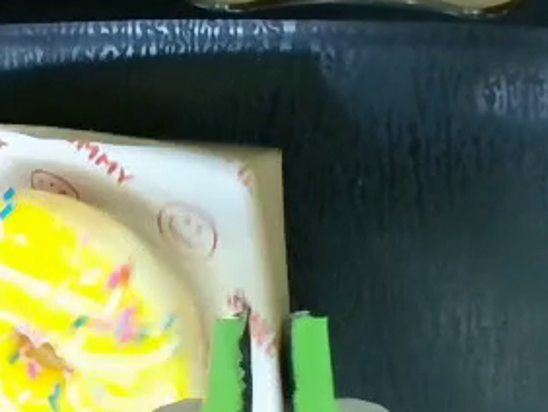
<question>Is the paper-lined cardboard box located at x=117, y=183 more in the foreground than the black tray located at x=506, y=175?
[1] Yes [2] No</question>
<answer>[1]</answer>
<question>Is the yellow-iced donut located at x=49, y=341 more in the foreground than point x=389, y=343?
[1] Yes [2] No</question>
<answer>[1]</answer>
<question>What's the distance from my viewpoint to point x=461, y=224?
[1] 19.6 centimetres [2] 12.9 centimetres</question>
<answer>[1]</answer>
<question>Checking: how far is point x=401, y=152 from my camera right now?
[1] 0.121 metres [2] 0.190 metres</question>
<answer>[2]</answer>
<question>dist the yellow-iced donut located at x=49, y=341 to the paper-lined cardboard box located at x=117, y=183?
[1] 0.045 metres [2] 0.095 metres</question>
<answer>[1]</answer>
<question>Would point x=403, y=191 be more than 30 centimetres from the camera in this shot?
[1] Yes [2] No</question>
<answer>[2]</answer>
